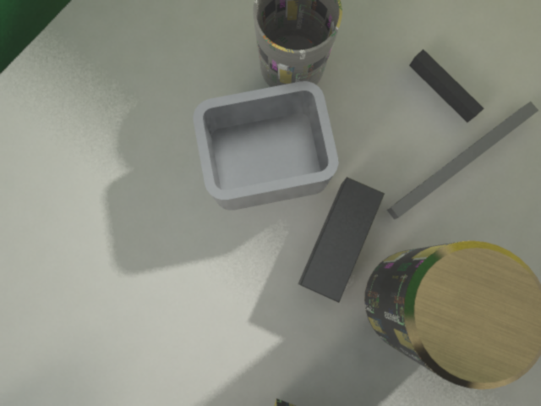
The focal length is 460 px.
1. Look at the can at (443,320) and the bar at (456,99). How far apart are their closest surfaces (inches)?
4
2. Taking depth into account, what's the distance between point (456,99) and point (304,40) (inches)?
5
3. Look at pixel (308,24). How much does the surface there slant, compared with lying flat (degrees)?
88
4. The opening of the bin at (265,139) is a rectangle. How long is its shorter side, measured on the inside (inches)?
2
